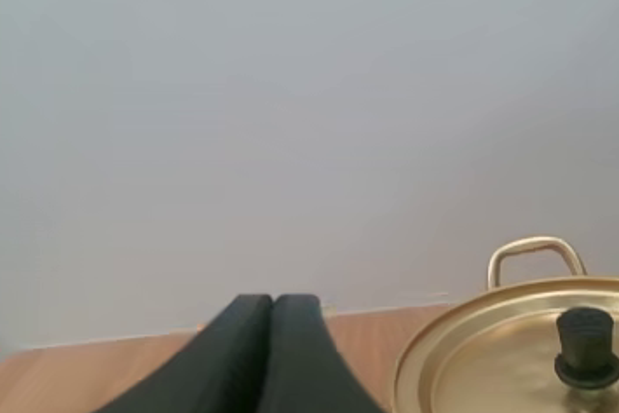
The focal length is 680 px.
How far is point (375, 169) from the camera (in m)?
0.48
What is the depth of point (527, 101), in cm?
46.2
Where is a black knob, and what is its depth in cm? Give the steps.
Location: (586, 365)
Endpoints: (589, 307), (589, 389)
Size in the image = 389 - 307 = 82 px
Real size ≈ 3.3 cm
Distance = focal length × real size / size in the image = 680 × 3.3 / 82 = 27.4 cm
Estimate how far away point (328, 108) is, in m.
0.47
